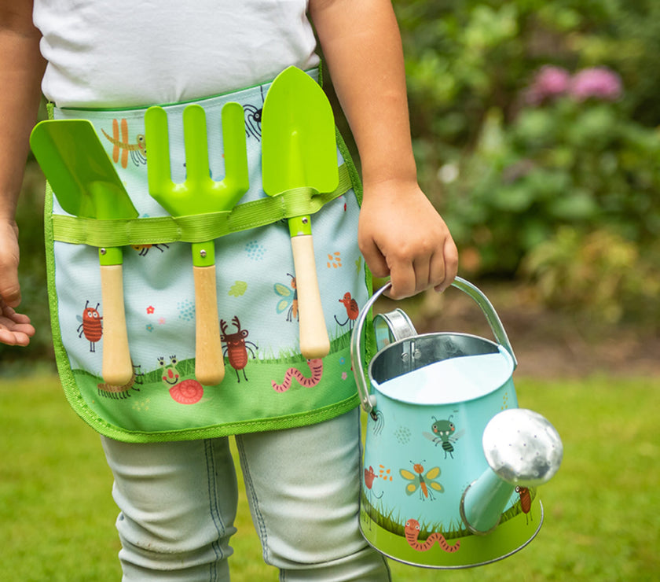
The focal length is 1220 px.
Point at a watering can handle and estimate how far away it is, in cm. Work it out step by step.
Position in the image: (368, 307)
Endpoints: (352, 359), (493, 308)
Size in the image = √((493 - 352)² + (359 - 308)²) = 150 px
True size ≈ 10.9 cm
Distance from the camera = focal length × true size / size in the image = 1220 × 10.9 / 150 = 88.7 cm
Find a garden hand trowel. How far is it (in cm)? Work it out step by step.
Position in the image: (299, 168)
Endpoints: (292, 67), (313, 357)
Size in the image = √((313 - 292)² + (357 - 67)²) = 291 px
True size ≈ 20.7 cm
Distance from the camera = focal length × true size / size in the image = 1220 × 20.7 / 291 = 86.8 cm
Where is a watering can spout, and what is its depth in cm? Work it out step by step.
Position in the image: (511, 465)
Endpoints: (468, 528), (542, 416)
Size in the image = √((542 - 468)² + (528 - 416)²) = 134 px
True size ≈ 8.2 cm
Distance from the camera = focal length × true size / size in the image = 1220 × 8.2 / 134 = 74.7 cm
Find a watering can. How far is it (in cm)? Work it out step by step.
Position in the image: (447, 443)
Endpoints: (388, 285), (473, 565)
Size in the image = √((473 - 388)² + (565 - 285)²) = 293 px
True size ≈ 19.9 cm
Distance from the camera = focal length × true size / size in the image = 1220 × 19.9 / 293 = 82.9 cm
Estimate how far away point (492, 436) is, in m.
0.75
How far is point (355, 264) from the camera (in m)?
0.92
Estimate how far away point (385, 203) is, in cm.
86.8
